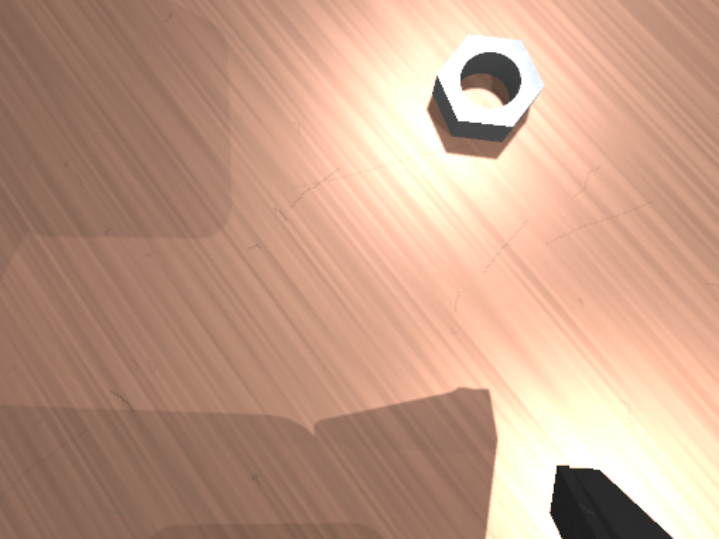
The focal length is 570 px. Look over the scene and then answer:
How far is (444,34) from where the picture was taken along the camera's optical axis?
10.8 cm

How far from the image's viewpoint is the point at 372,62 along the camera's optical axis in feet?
0.352

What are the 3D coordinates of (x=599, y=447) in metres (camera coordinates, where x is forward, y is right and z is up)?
(0.099, 0.040, -0.030)

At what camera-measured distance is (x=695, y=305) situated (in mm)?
101

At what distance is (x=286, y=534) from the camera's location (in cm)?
9.9

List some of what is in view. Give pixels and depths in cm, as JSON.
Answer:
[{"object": "nut", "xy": [497, 65], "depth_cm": 10.2}]

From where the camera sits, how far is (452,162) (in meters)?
0.105

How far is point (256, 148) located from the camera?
0.106m

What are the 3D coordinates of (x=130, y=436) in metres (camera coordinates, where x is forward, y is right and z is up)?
(0.101, -0.041, -0.030)

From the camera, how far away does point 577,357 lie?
0.101 m

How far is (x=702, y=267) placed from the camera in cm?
10.2
